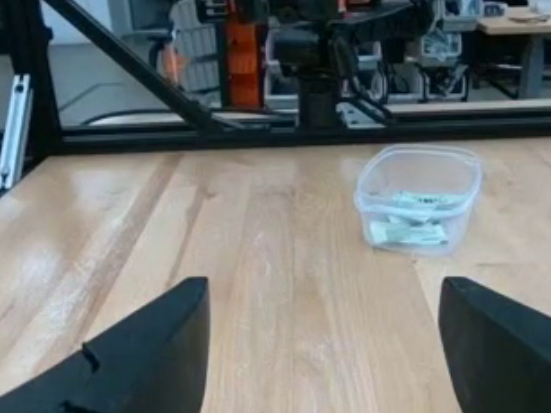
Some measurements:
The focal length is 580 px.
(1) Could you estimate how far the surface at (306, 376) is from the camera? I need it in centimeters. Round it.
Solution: Looks like 35 centimeters.
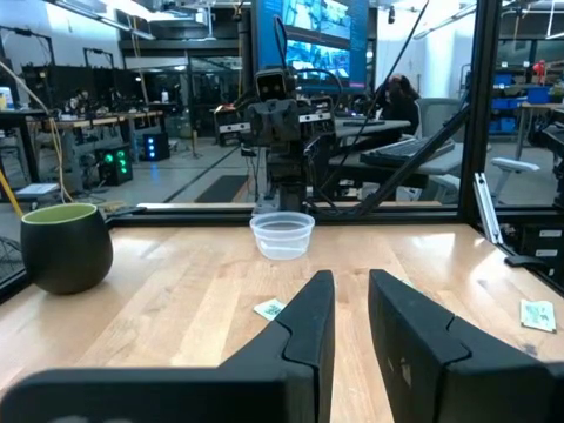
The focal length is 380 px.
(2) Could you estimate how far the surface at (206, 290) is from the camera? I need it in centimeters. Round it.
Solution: Looks like 52 centimeters.
